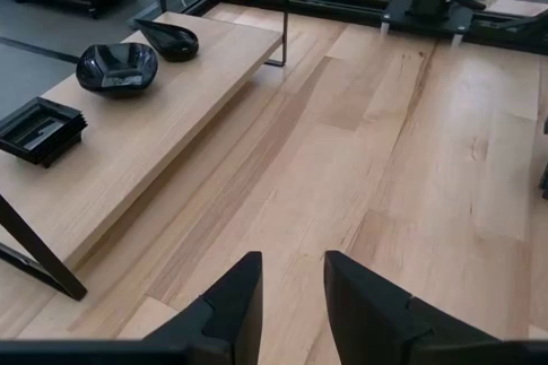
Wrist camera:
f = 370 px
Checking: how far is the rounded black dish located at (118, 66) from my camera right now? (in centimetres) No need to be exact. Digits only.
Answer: 40
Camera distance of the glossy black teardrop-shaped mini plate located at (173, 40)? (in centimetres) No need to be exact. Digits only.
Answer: 44
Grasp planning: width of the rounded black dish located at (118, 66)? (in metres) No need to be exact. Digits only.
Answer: 0.09
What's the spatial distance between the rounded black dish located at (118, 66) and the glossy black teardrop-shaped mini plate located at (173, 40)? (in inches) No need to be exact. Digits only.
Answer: 3
